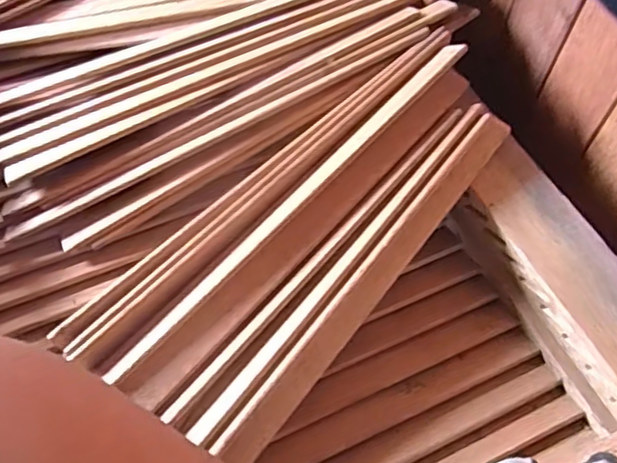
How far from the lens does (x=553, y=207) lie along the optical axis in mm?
470

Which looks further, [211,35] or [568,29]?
[211,35]

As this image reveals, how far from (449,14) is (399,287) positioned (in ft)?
0.777

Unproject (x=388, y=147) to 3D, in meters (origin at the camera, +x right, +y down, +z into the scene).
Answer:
(0.061, -0.064, 0.462)

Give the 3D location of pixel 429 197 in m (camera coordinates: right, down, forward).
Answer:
(0.091, -0.025, 0.450)

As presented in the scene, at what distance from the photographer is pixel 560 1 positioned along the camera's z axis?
0.480 m

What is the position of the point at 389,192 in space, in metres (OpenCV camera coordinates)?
(0.060, -0.029, 0.450)

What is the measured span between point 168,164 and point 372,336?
21.7cm

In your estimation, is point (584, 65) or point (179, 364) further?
point (584, 65)

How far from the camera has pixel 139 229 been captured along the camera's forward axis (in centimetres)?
49.5

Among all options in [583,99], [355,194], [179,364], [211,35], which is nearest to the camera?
[179,364]

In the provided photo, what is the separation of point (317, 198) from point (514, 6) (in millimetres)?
262

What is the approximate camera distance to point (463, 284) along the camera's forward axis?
1.578 ft

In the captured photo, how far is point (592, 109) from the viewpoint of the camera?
0.492 m

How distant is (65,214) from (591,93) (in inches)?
17.33

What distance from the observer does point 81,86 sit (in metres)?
0.549

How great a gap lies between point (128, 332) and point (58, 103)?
9.60 inches

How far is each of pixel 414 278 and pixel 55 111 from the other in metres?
0.347

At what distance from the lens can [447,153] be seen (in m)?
0.458

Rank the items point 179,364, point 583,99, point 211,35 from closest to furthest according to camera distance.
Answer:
point 179,364 < point 583,99 < point 211,35

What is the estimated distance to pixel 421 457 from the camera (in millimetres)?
410

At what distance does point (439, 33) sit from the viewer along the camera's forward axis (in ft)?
1.656

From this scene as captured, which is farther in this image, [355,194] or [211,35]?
[211,35]
